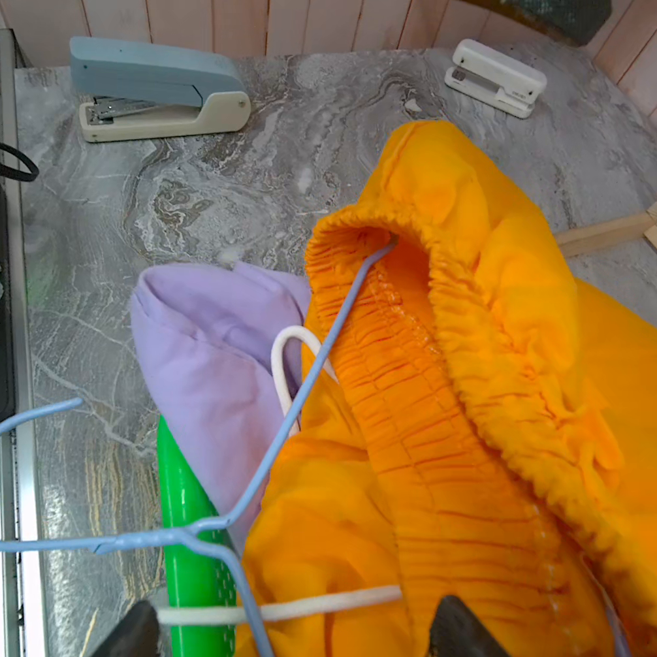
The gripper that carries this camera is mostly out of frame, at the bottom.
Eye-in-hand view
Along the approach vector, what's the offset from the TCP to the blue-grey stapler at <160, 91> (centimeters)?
~37.5 centimeters

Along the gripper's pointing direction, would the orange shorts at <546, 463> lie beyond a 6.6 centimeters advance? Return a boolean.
false

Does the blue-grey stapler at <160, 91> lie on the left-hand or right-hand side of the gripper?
left

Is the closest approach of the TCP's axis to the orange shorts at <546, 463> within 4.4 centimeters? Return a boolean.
false

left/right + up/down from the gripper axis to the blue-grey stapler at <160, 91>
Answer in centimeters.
left: 12.4 centimeters and up: 12.3 centimeters

